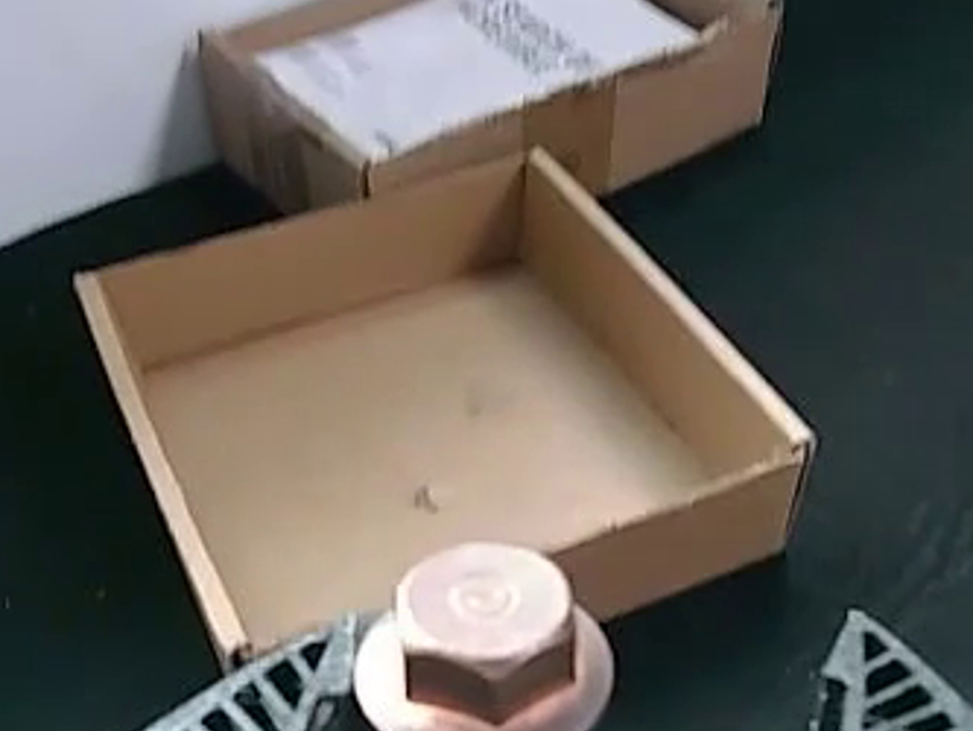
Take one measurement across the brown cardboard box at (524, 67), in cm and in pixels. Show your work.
Physical size ≈ 21.6 cm
Edge pixels: (217, 140), (778, 8)
Size in pixels = sqrt((778 - 217)^2 + (140 - 8)^2) = 576 px
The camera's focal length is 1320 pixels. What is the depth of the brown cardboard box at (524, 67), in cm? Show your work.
Depth = focal length * physical size / size in pixels = 1320 * 21.6 / 576 = 49.5 cm
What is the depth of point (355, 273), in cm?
43.1
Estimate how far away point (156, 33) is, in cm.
48.5
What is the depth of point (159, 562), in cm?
35.7
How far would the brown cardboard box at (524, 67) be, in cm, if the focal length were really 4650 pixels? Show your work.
Depth = focal length * physical size / size in pixels = 4650 * 21.6 / 576 = 174.4 cm
